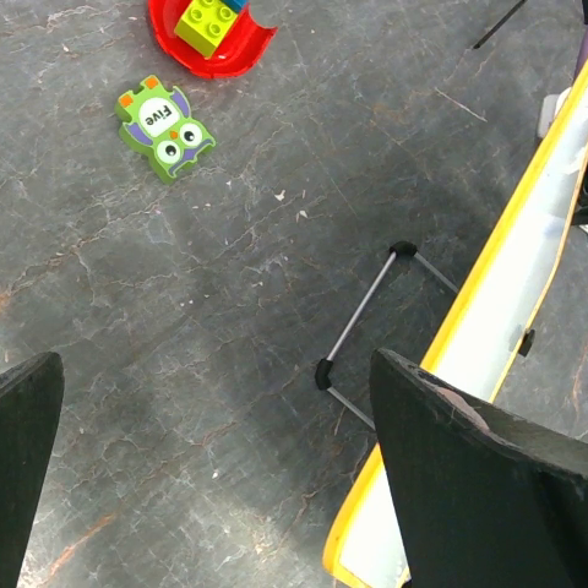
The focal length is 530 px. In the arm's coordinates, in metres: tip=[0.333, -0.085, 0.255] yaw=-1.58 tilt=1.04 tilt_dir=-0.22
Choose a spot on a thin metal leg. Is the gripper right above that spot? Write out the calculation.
Thin metal leg: at (390, 260)
Spot straight below the gripper: (102, 361)
Offset right in the image ~ 0.250 m
Offset up in the image ~ 0.087 m
Image right, in the arm's axes = (cos(yaw), sin(yaw)) = (cos(-1.58), sin(-1.58)) = (-0.009, -1.000)
Image up, in the arm's axes = (-sin(yaw), cos(yaw)) = (1.000, -0.009)
Move = offset right * image right + offset up * image up = 0.250 * (-0.009, -1.000) + 0.087 * (1.000, -0.009) = (0.085, -0.251) m
Goal = tip + move = (0.333, -0.085) + (0.085, -0.251) = (0.418, -0.336) m
Distance to move = sqrt(0.085**2 + (-0.251)**2) = 0.265 m
Lined up (within 0.02 m)? 0.265 >= 0.02, so no
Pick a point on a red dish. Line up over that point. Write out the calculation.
Red dish: at (245, 42)
Spot straight below the gripper: (102, 361)
Offset right in the image ~ 0.101 m
Offset up in the image ~ 0.247 m
Image right, in the arm's axes = (cos(yaw), sin(yaw)) = (cos(-1.58), sin(-1.58)) = (-0.009, -1.000)
Image up, in the arm's axes = (-sin(yaw), cos(yaw)) = (1.000, -0.009)
Move = offset right * image right + offset up * image up = 0.101 * (-0.009, -1.000) + 0.247 * (1.000, -0.009) = (0.246, -0.103) m
Goal = tip + move = (0.333, -0.085) + (0.246, -0.103) = (0.579, -0.188) m
Distance to move = sqrt(0.246**2 + (-0.103)**2) = 0.267 m
Lined up before the move (within 0.02 m)? 0.267 >= 0.02, so no
